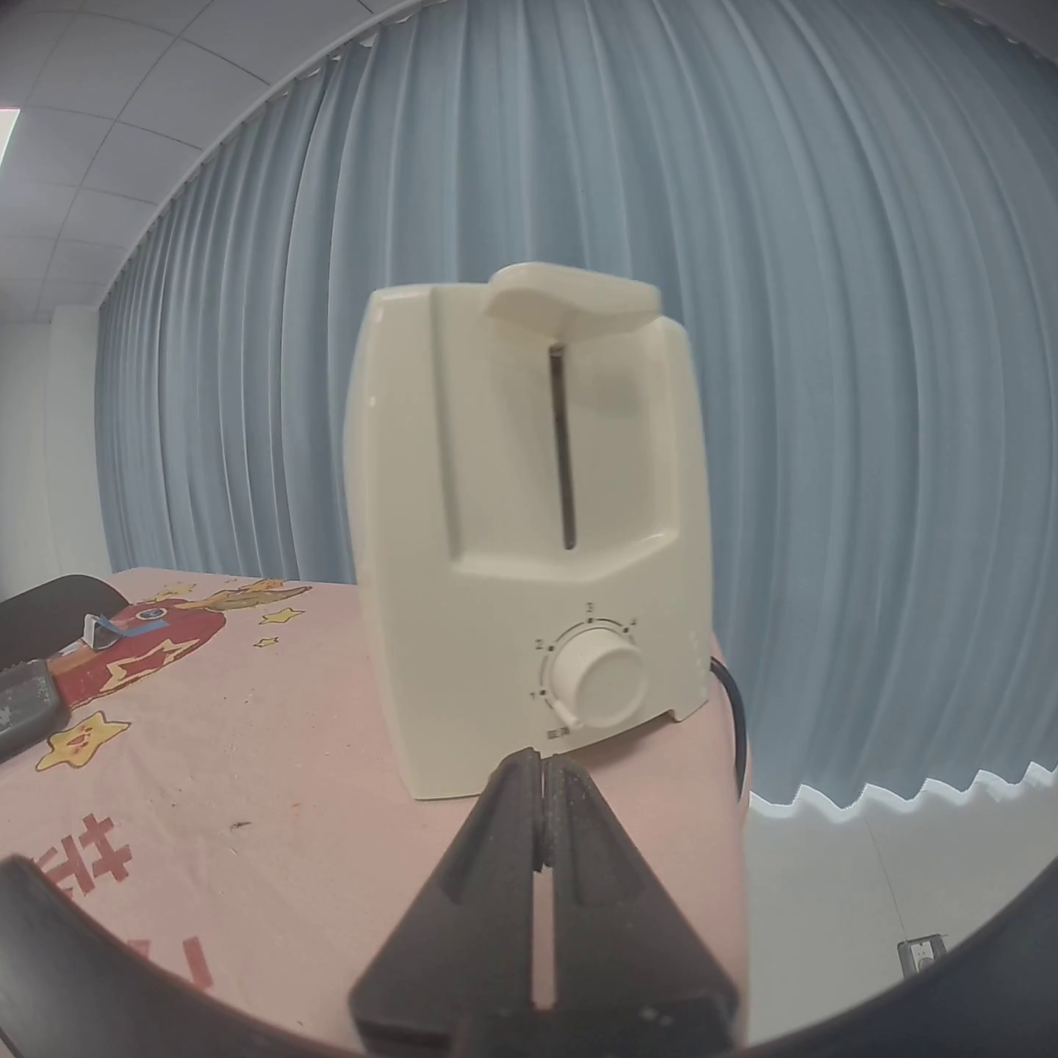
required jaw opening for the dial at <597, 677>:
31mm
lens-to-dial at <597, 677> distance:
110mm
